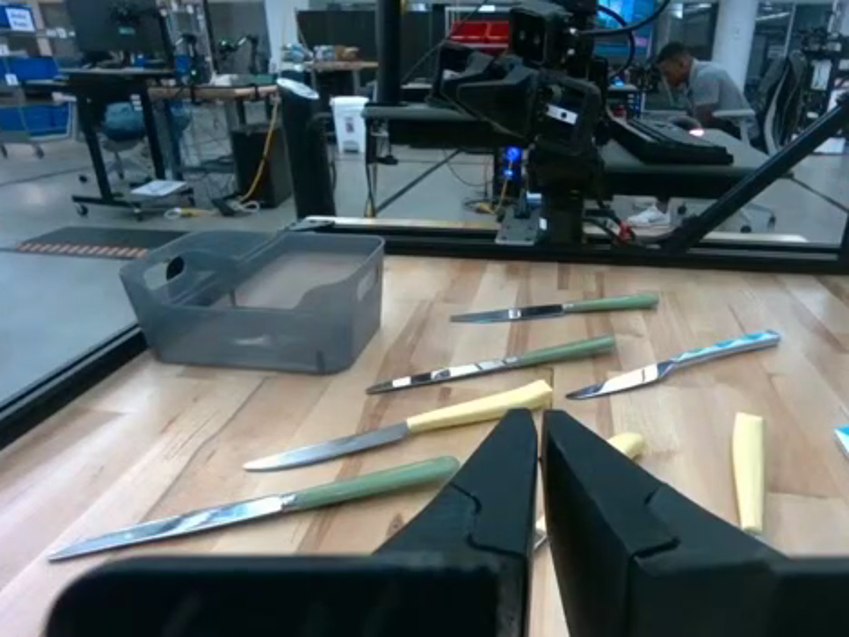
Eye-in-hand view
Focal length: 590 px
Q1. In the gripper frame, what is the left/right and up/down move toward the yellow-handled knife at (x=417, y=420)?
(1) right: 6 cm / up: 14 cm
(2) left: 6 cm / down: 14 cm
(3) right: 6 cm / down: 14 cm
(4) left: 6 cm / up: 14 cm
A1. 2

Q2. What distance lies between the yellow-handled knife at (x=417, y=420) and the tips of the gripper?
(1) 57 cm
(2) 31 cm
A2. 2

